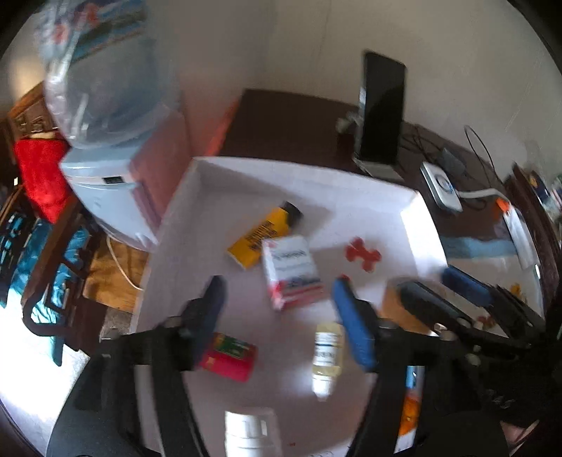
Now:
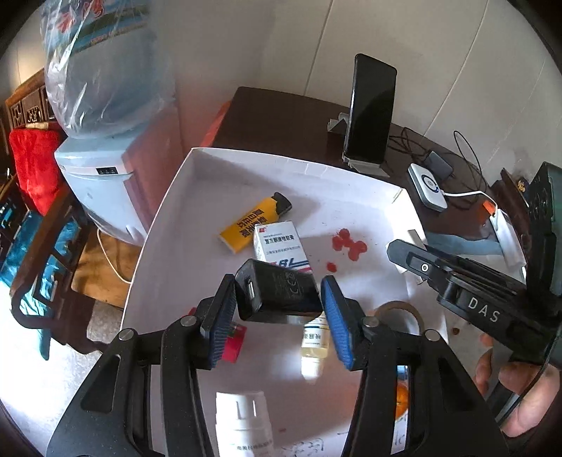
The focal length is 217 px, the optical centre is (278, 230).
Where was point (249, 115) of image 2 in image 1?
[255, 119]
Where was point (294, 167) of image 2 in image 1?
[304, 174]
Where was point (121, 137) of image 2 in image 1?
[126, 146]
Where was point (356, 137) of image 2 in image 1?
[367, 138]
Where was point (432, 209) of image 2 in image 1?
[446, 211]
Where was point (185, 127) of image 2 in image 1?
[192, 131]
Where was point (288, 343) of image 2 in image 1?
[299, 361]
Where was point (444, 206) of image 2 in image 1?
[459, 207]
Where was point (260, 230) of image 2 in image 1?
[269, 245]
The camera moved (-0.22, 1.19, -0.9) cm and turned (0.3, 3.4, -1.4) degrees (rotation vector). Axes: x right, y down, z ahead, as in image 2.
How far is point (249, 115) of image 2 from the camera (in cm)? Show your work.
Same point in image 1: (255, 119)
Lens distortion: too large to triangulate
Depth ~ 32.8 cm
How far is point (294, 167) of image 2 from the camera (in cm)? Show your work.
Same point in image 1: (304, 174)
Lens distortion: small
Without the rotation = (304, 174) rotated by (-0.3, -3.4, 1.4) degrees = (292, 176)
Shift in y = 176 - 167 = 9 px, too small to triangulate
Depth ~ 21.9 cm
